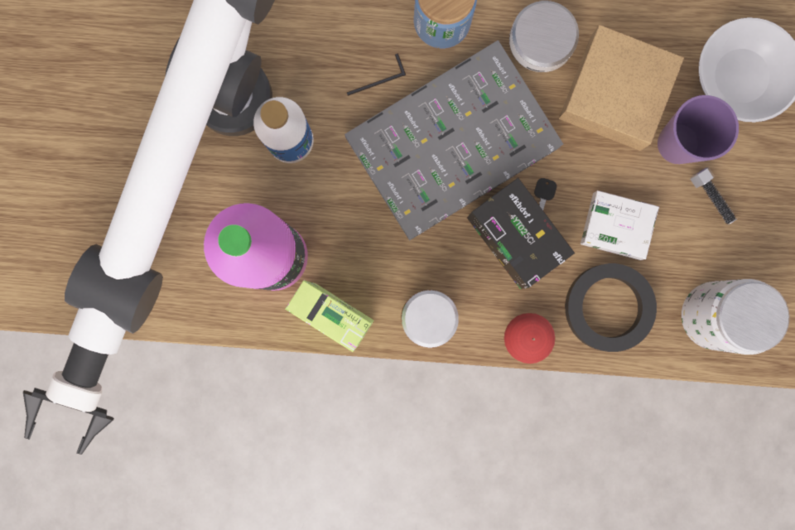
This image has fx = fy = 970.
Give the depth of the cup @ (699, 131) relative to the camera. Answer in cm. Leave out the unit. 123
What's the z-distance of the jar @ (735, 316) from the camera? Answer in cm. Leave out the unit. 110
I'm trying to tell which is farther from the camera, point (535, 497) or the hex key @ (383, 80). point (535, 497)
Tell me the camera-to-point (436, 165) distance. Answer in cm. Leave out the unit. 122
